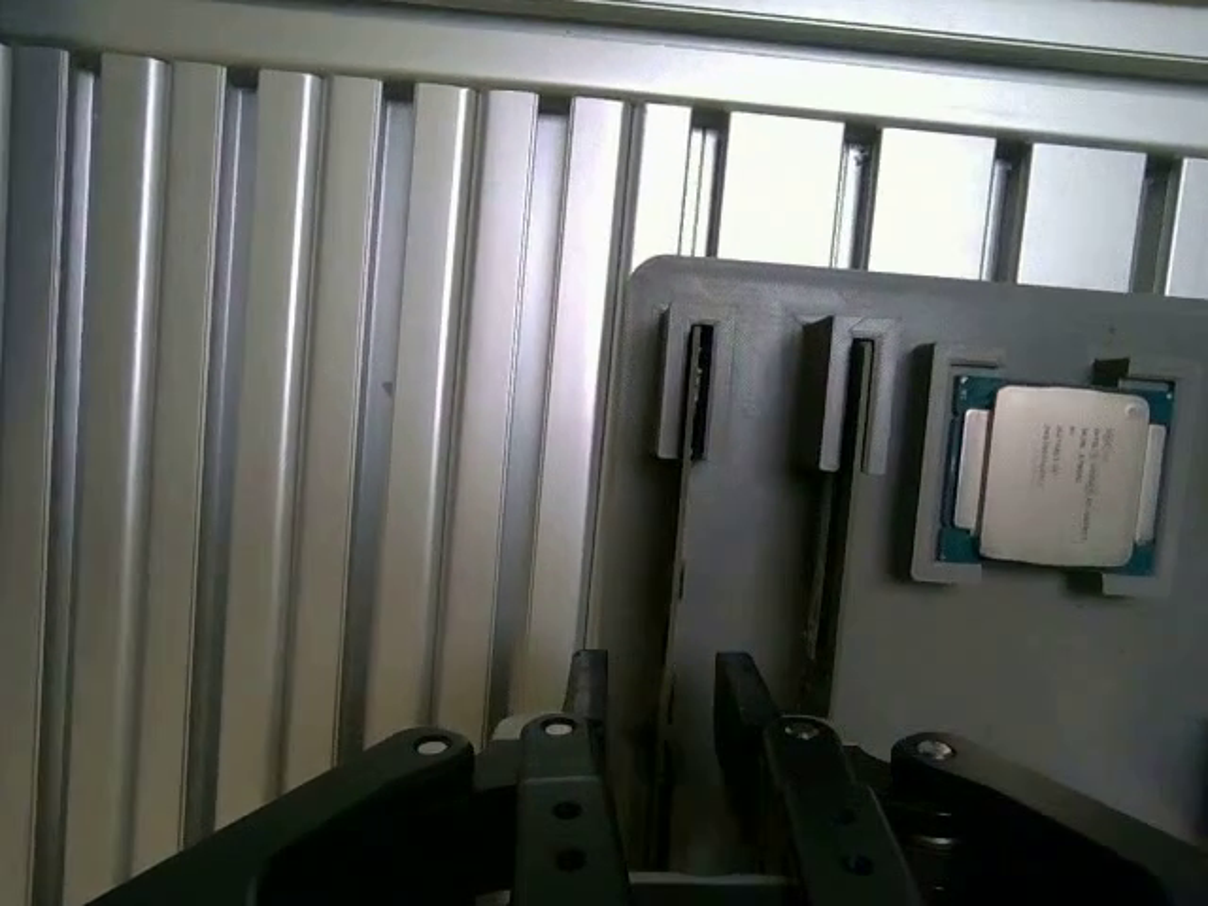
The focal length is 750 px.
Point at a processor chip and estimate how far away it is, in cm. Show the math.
Pixel: (1067, 444)
Endpoints: (1055, 565), (1073, 387)
Size in pixels = sqrt((1073 - 1055)^2 + (565 - 387)^2) = 179 px
Physical size: about 4.2 cm
Depth = focal length * physical size / size in pixels = 750 * 4.2 / 179 = 17.6 cm
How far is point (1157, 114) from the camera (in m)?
0.190
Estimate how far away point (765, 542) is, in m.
0.188
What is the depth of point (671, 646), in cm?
18.3
